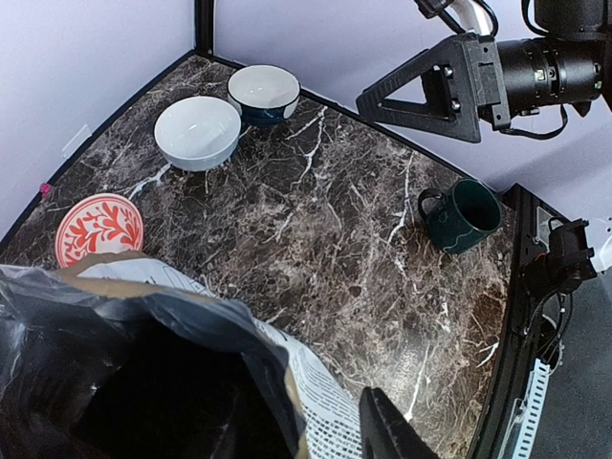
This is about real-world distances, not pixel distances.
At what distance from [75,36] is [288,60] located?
1.322 ft

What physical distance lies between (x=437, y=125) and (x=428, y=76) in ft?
0.133

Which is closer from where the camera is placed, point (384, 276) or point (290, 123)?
point (384, 276)

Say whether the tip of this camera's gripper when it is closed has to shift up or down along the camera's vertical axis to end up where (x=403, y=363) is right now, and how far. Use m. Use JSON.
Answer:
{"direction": "down", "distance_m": 0.112}

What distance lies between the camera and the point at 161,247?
1.290 ft

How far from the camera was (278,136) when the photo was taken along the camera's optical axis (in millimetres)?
506

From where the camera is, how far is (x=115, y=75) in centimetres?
45.6

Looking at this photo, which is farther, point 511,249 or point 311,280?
point 511,249

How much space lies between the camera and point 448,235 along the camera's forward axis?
1.400 ft

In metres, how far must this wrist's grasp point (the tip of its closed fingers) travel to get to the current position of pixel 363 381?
0.303

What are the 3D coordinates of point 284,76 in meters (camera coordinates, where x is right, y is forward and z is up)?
(-0.022, 0.492, 0.249)

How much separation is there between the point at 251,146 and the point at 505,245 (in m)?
0.453

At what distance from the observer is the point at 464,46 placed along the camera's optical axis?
0.154 metres

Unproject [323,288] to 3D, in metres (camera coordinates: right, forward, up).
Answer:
(0.032, 0.405, -0.072)

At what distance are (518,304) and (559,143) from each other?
300 millimetres

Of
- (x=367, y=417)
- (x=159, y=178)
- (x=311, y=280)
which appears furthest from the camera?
(x=159, y=178)

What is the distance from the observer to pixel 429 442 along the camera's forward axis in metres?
0.330

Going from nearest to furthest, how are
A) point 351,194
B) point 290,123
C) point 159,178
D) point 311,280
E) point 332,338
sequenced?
1. point 332,338
2. point 311,280
3. point 159,178
4. point 351,194
5. point 290,123

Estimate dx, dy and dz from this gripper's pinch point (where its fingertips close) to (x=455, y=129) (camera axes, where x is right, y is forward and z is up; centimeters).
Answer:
(9.4, 8.7, 11.6)

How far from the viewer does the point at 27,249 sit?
1.154ft

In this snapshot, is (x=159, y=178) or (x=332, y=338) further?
(x=159, y=178)

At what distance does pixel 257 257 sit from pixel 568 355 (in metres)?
0.553

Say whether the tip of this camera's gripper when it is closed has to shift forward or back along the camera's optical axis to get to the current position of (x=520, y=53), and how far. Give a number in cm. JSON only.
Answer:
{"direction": "forward", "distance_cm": 8.1}

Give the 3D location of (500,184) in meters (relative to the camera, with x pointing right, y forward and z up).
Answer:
(0.420, 0.589, 0.097)

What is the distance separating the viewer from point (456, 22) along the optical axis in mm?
193

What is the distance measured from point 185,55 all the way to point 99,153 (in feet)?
0.972

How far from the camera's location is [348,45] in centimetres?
51.8
